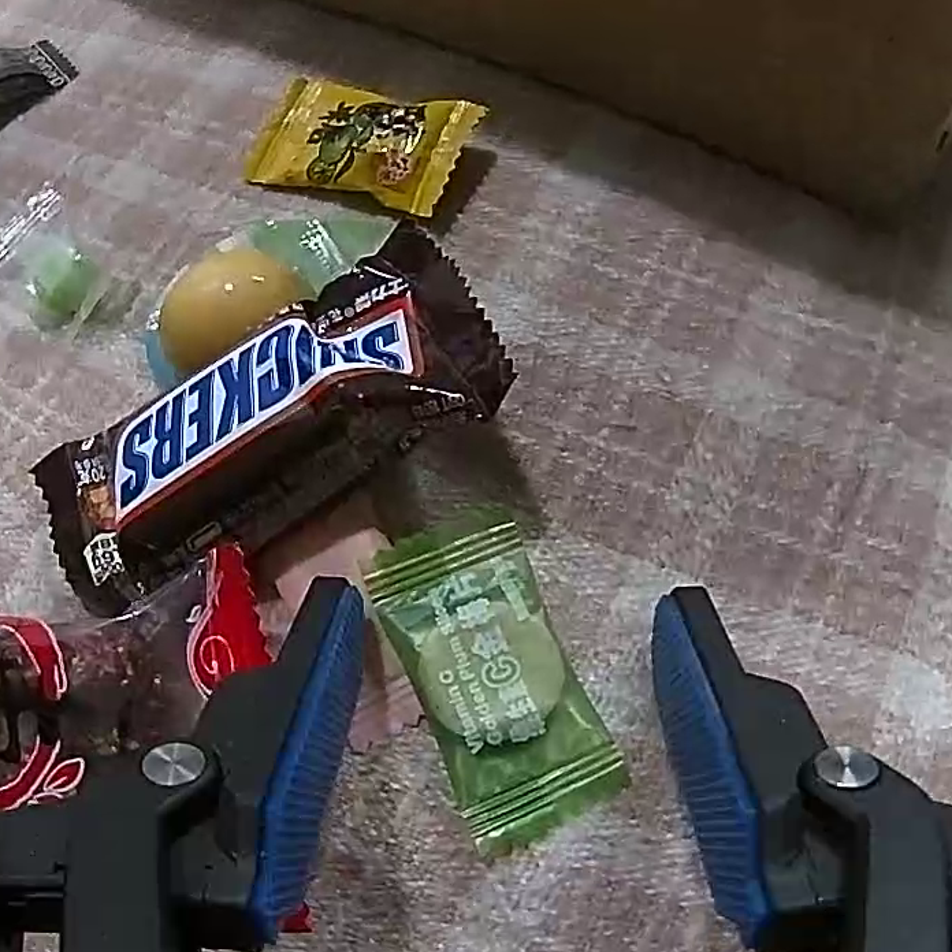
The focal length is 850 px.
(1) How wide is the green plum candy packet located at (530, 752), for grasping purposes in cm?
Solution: 2.2 centimetres
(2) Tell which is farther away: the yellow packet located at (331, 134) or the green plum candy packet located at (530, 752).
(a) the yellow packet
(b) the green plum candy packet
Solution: a
